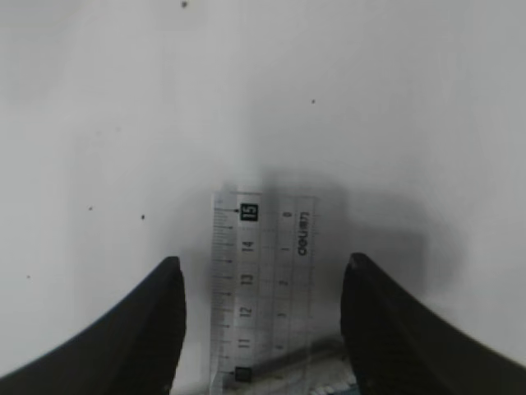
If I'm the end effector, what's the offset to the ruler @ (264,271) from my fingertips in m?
Right by 0.001 m / down by 0.003 m / forward by 0.002 m.
